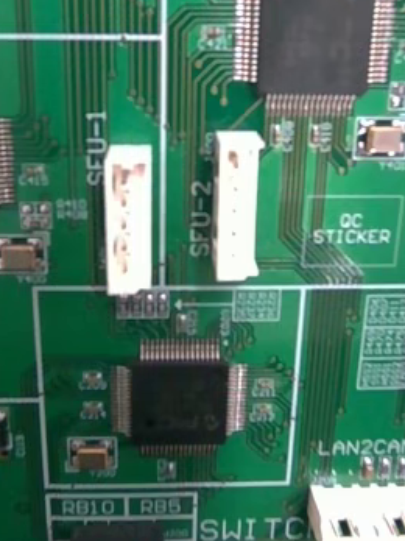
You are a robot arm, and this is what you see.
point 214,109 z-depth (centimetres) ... 5.3
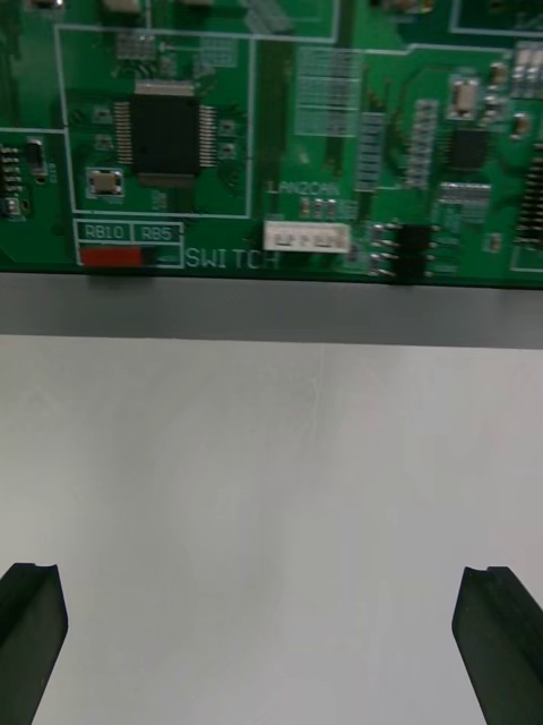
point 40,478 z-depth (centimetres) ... 23.0
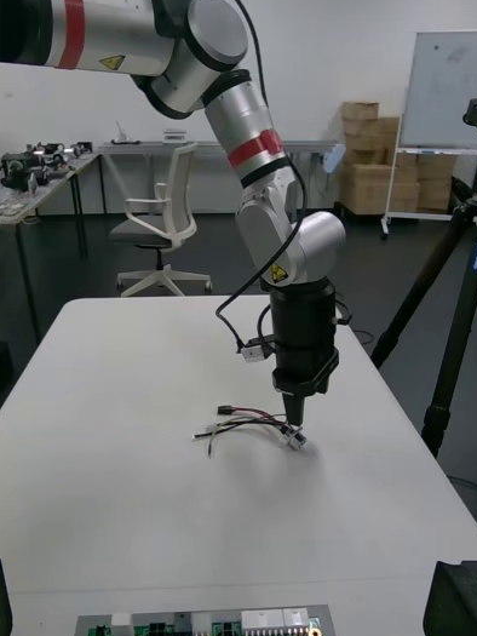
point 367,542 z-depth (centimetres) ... 59.0
